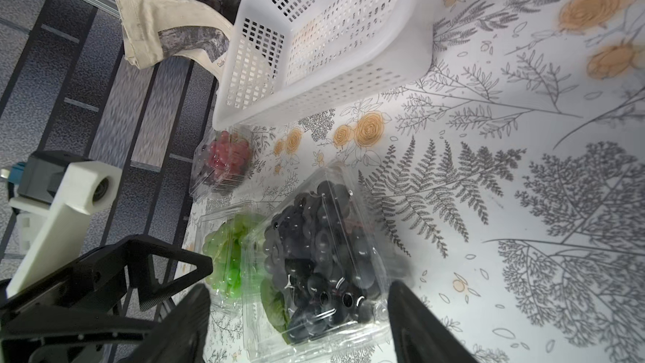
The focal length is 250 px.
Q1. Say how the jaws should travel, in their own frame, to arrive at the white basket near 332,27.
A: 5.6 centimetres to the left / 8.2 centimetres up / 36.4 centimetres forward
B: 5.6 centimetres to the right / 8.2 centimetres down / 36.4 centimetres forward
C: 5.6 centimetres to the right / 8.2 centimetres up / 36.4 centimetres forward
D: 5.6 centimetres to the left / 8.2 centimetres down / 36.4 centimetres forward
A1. C

